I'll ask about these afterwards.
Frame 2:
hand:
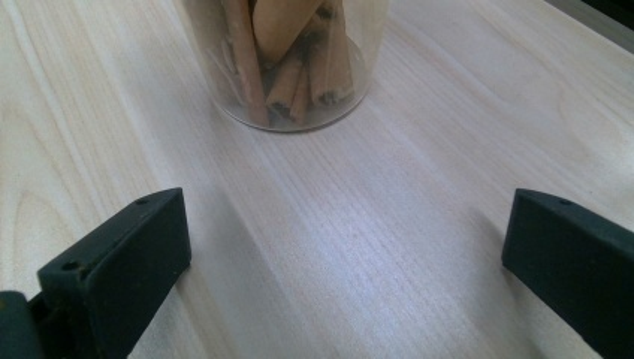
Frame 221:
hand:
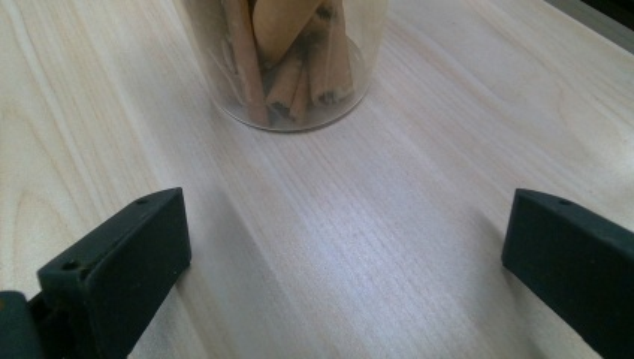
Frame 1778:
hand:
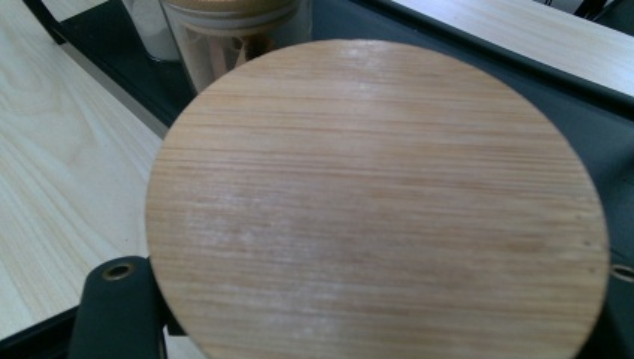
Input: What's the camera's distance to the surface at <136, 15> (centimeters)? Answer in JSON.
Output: {"answer_cm": 20.4}
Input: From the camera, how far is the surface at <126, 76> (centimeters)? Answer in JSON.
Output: {"answer_cm": 21.7}
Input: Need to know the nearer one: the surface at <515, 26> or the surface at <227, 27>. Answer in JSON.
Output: {"answer": "surface at <227, 27>"}
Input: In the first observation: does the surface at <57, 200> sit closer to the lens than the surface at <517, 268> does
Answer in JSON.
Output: {"answer": false}
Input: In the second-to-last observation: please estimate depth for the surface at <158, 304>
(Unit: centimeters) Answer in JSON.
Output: {"answer_cm": 7.1}
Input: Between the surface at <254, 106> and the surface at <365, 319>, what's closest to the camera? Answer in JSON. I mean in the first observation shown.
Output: {"answer": "surface at <365, 319>"}
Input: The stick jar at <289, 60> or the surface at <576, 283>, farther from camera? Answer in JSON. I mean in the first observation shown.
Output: {"answer": "stick jar at <289, 60>"}
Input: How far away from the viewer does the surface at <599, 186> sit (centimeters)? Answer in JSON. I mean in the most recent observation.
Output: {"answer_cm": 17.4}
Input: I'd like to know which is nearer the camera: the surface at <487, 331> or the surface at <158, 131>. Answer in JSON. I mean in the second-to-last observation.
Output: {"answer": "surface at <487, 331>"}
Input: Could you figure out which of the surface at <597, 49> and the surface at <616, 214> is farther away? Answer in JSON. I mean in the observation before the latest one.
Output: {"answer": "surface at <597, 49>"}
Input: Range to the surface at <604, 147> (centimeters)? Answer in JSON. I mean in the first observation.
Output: {"answer_cm": 11.4}
